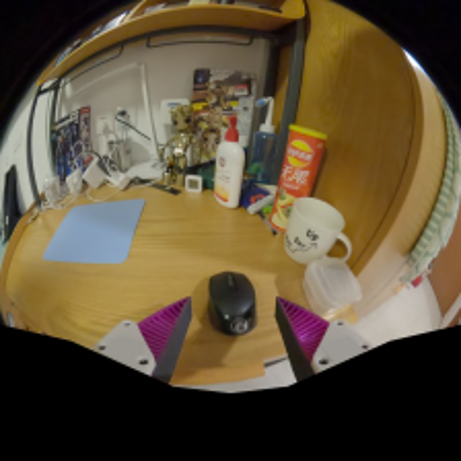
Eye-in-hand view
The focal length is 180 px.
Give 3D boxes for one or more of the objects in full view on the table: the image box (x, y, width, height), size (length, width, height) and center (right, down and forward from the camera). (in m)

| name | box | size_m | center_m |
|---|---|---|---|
| black computer mouse | [208, 272, 49, 63] | [0.085, 0.055, 0.039] | [0.002, 0.094, 0.216] |
| clear plastic container | [303, 257, 59, 58] | [0.084, 0.082, 0.046] | [0.148, 0.090, 0.233] |

